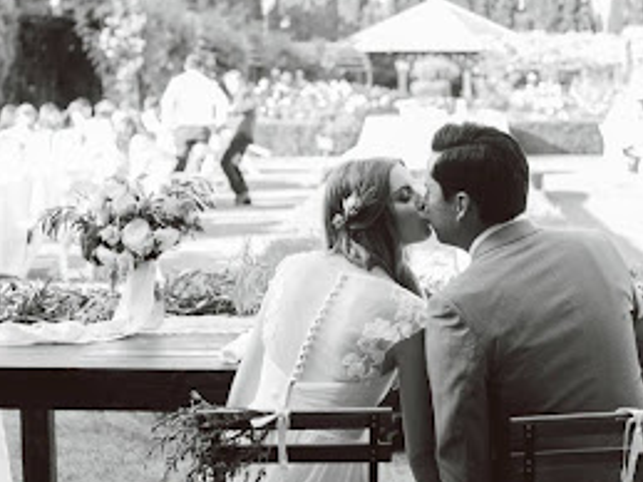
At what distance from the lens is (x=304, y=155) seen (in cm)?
2760

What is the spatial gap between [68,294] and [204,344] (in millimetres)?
615

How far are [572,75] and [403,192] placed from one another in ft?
118

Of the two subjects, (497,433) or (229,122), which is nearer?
(497,433)

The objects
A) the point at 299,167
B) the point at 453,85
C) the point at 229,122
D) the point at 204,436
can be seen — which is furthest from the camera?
the point at 453,85

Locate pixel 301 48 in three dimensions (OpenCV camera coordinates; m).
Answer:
(-0.49, -4.85, 42.87)

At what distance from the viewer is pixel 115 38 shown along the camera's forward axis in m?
28.6

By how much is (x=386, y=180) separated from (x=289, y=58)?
37.9 metres

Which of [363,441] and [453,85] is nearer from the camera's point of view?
[363,441]

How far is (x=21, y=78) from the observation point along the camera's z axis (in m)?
26.3

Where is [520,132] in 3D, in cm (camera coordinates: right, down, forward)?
(331, -180, 2812)

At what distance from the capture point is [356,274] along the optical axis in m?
3.95

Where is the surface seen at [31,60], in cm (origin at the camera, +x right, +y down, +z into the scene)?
(-476, -295, 2819)

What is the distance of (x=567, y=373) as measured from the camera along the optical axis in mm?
3607

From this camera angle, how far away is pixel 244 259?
5.08 metres

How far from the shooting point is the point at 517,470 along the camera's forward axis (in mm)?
3653

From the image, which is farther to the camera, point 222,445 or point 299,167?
point 299,167

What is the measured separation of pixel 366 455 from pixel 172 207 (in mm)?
1238

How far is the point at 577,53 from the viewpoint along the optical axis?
40334 mm

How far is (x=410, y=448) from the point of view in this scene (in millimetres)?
3654

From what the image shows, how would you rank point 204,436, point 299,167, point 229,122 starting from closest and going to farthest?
point 204,436
point 229,122
point 299,167

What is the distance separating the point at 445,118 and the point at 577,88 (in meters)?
18.0

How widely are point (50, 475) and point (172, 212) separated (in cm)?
136
